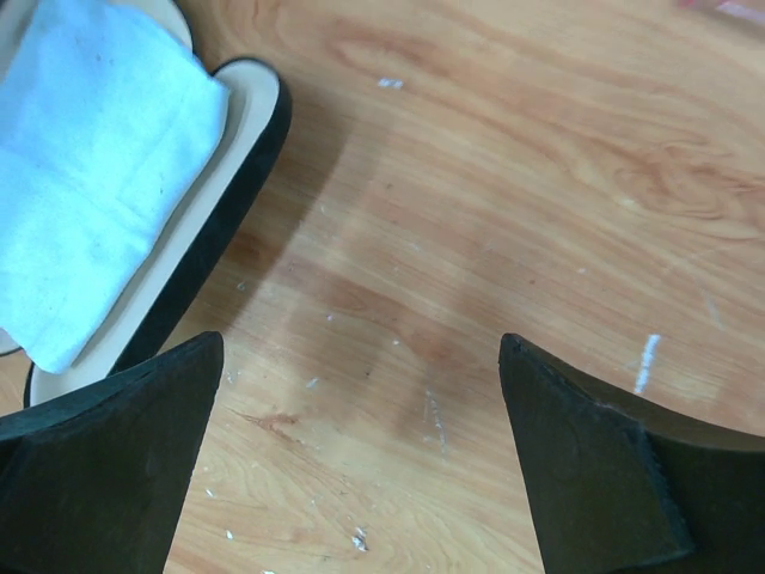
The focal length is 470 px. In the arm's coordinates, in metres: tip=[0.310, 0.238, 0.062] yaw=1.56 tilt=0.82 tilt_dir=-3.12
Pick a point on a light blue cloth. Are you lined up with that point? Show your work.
Light blue cloth: pixel (112, 114)
Spot straight below the gripper: (366, 325)
Offset right in the image ≈ -0.095 m
Offset up in the image ≈ 0.082 m
Image right, in the arm's axes = (cos(yaw), sin(yaw)) = (cos(1.56), sin(1.56)) = (0.011, 1.000)
Image up, in the arm's axes = (-sin(yaw), cos(yaw)) = (-1.000, 0.011)
Move = offset right * image right + offset up * image up = -0.095 * (0.011, 1.000) + 0.082 * (-1.000, 0.011) = (-0.083, -0.094) m
New position = tip + move = (0.310, 0.238) + (-0.083, -0.094) = (0.227, 0.144) m
Distance to move = sqrt((-0.083)^2 + (-0.094)^2) = 0.125 m
Lined up (within 0.02 m)? 0.125 >= 0.02, so no
